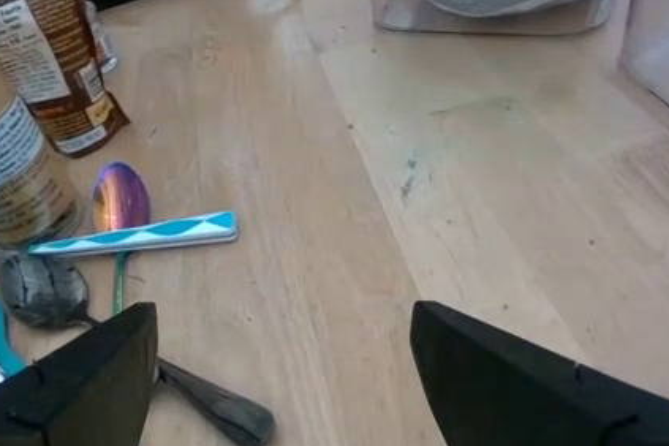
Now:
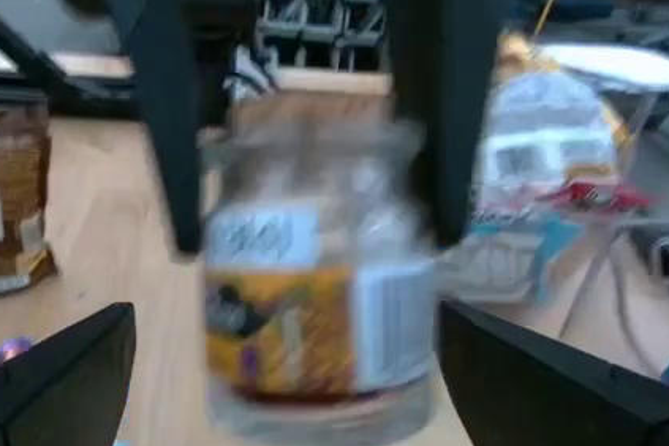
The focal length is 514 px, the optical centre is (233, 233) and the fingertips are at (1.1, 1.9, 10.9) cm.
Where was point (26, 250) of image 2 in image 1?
[93, 100]
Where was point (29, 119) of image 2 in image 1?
out of view
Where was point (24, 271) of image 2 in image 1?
[98, 121]
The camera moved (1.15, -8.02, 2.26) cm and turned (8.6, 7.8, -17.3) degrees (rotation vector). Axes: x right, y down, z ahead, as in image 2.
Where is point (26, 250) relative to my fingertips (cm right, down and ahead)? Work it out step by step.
In image 1: (93, 100)
Lens distortion: small
With the camera's turn undone = (93, 100) rotated by (-8.6, -7.8, 17.3) degrees = (57, 129)
Shift in y = 129 - 250 = -121 px
Pixels from centre = 129 - 233 = -104 px
Depth = (focal length * move down - pixels from centre * move ahead) / shift = (514 * (-8.02) - (-104) * 2.26) / (-121) = (-4122.28 - (-235.04)) / (-121) = -3887.24 / (-121) = 32.1 cm
Right of the camera = (x - centre x) * depth / focal length = (26 - 233) * 32.1 / 514 = -12.9 cm
Down from the camera = (y - centre y) * depth / focal length = (250 - 233) * 32.1 / 514 = 1.1 cm
Offset = (right, down, depth) - fingertips = (-12.9, 1.1, 32.1) - (1.1, 1.9, 10.9) = (-14.0, -0.8, 21.2) cm
If I closed now, would that point be between the fingertips? no
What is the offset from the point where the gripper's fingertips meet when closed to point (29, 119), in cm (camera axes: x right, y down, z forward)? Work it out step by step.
In image 1: out of view, so can't triangulate
Estimated depth: about 28.2 cm
Right of the camera = (x - centre x) * depth / focal length = (29 - 233) * 28.2 / 514 = -11.2 cm
Down from the camera = (y - centre y) * depth / focal length = (119 - 233) * 28.2 / 514 = -6.3 cm
Offset = (right, down, depth) - fingertips = (-11.2, -6.3, 28.2) - (1.1, 1.9, 10.9) = (-12.3, -8.2, 17.3) cm
If I closed now, would that point be between the fingertips? no
